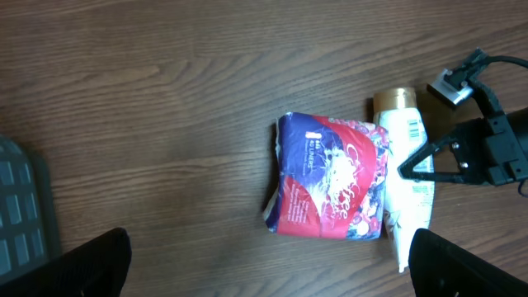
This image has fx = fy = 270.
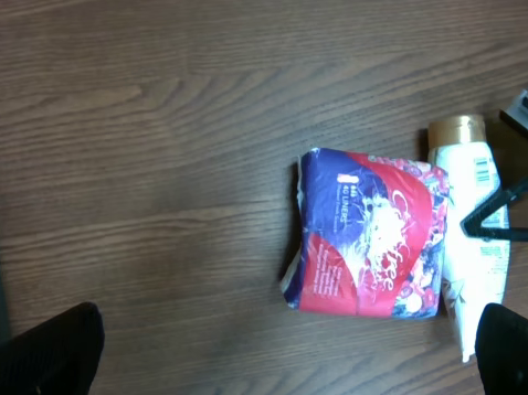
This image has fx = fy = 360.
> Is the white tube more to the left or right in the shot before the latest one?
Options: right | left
right
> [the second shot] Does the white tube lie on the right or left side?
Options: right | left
right
